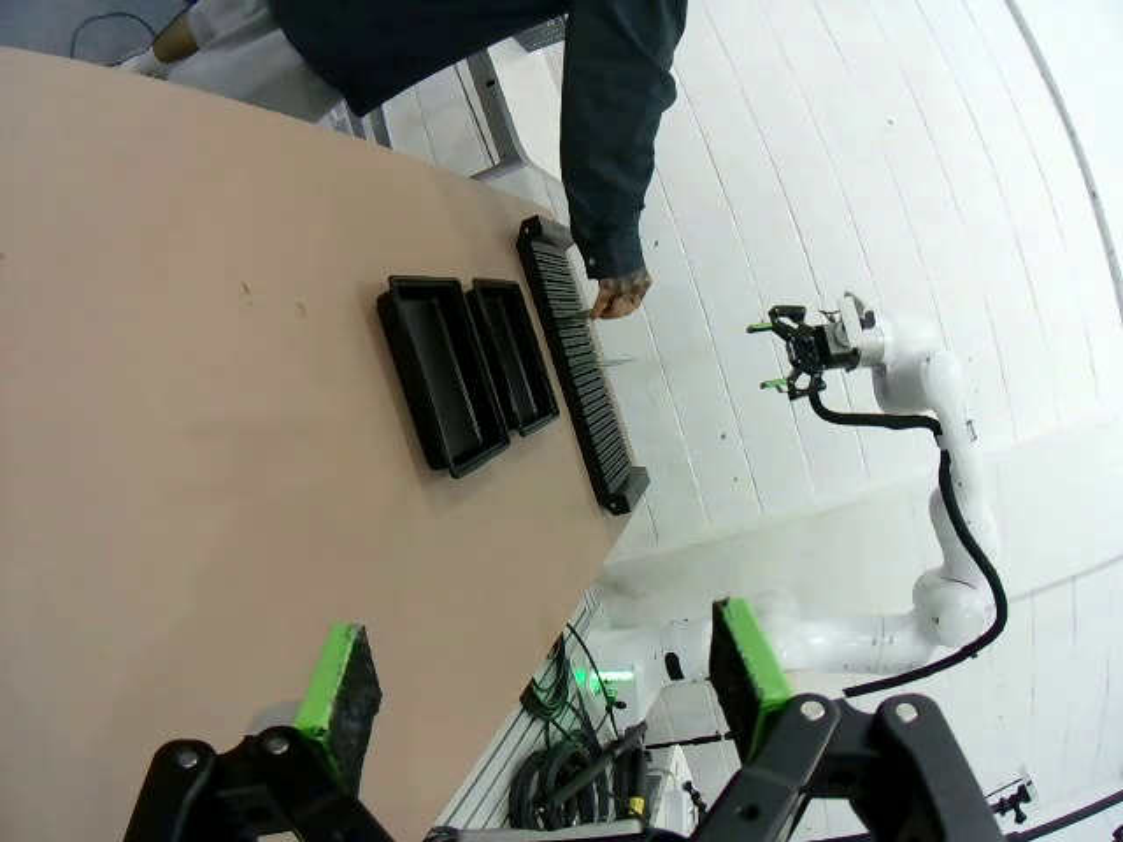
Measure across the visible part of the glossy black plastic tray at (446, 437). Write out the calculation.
True size ≈ 18.8 cm
Opposite edges: (412, 278), (474, 469)
Size in pixels = √((474 - 412)² + (469 - 278)²) = 201 px
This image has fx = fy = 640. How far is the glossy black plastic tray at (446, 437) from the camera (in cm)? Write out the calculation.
Depth = focal length × true size / size in pixels = 640 × 18.8 / 201 = 59.9 cm
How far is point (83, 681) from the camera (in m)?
0.22
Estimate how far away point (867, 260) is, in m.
1.87
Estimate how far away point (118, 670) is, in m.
0.24
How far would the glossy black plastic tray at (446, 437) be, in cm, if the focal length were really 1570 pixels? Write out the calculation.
Depth = focal length × true size / size in pixels = 1570 × 18.8 / 201 = 146.8 cm
